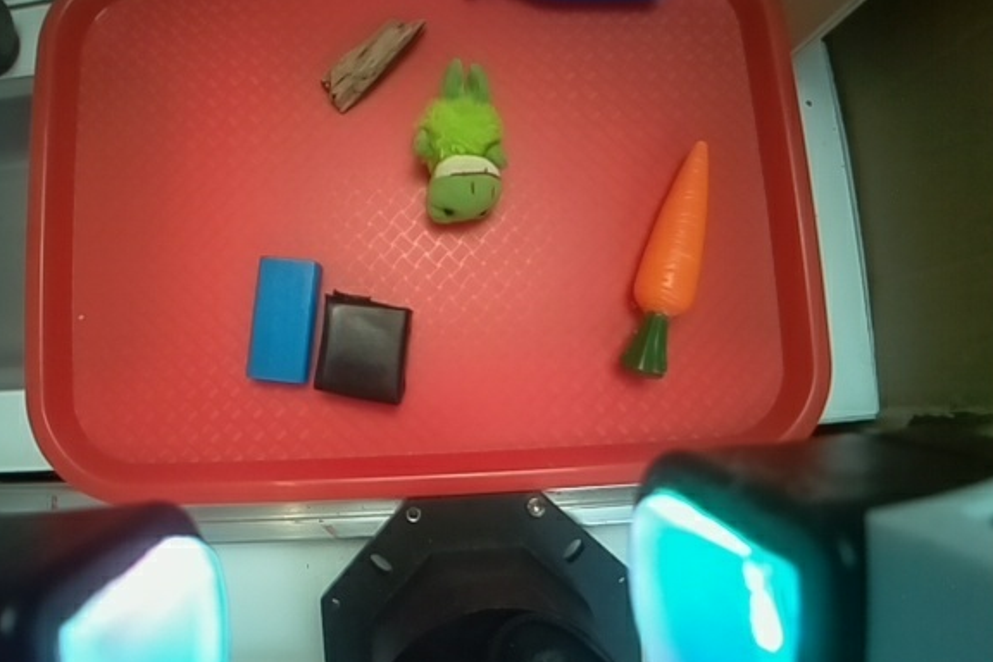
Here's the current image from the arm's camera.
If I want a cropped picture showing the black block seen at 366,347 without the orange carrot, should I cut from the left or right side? right
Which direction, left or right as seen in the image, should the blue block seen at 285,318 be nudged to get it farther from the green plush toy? left
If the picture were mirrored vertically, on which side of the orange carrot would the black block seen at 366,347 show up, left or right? left
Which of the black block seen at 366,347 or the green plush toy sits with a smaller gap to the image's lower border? the black block
